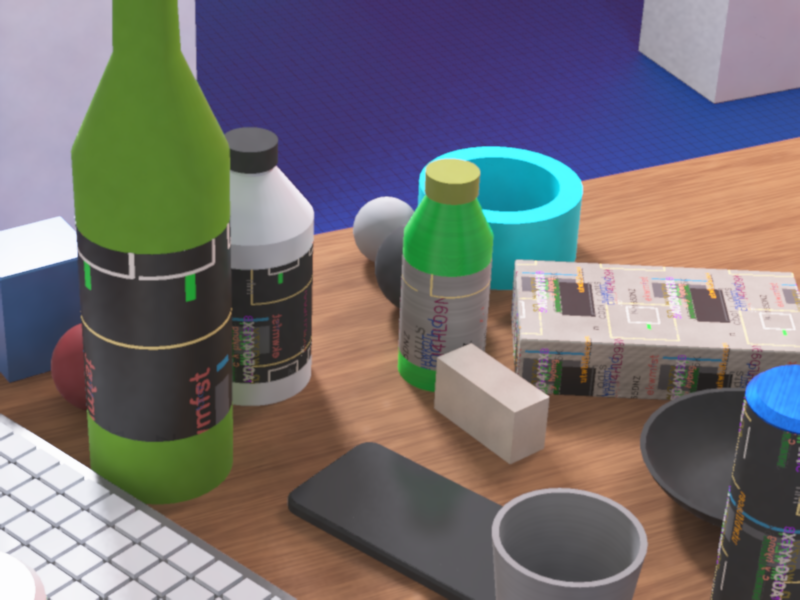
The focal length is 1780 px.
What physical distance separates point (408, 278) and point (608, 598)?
28.9 cm

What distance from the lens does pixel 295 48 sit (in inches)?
115.30

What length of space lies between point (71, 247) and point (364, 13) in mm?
2119

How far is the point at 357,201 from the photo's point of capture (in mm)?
2485

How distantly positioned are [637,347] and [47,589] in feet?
1.182

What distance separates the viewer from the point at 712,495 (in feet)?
3.086

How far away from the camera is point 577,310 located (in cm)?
103.1

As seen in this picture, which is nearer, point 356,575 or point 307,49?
point 356,575

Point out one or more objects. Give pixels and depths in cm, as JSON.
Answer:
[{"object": "bottle", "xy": [444, 272], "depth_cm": 97.8}, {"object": "box", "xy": [649, 328], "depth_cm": 101.8}]

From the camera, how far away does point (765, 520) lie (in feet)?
2.636

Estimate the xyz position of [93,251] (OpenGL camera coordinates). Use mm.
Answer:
(-147, 23, -854)

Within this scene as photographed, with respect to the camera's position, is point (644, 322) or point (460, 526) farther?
point (644, 322)

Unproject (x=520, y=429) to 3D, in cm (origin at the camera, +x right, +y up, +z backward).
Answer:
(6.5, -7.0, -95.6)

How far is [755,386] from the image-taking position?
0.797m

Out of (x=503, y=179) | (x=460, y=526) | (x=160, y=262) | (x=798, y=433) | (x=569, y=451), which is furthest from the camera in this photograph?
(x=503, y=179)

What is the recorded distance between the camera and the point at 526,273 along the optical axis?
41.93 inches

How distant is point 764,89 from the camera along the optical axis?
2.836 meters

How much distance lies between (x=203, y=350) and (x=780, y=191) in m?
0.527
